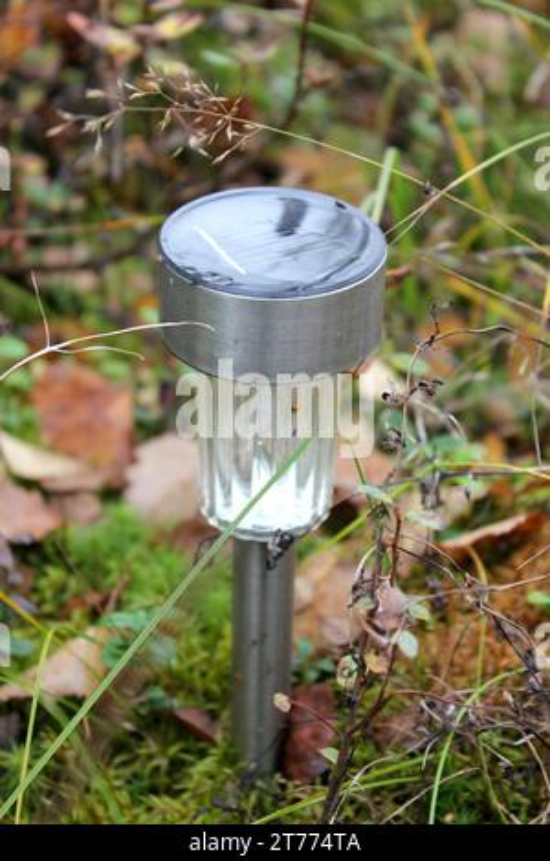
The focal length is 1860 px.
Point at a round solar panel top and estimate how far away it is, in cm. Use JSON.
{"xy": [272, 242], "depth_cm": 43.5}
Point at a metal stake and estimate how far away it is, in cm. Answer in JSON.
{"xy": [261, 651], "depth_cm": 47.9}
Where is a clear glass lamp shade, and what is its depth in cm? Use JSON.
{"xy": [261, 464], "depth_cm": 45.6}
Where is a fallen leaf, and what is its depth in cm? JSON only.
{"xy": [85, 416], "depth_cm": 62.8}
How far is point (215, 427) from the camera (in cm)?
45.5
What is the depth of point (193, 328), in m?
0.427
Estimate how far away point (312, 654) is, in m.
0.527
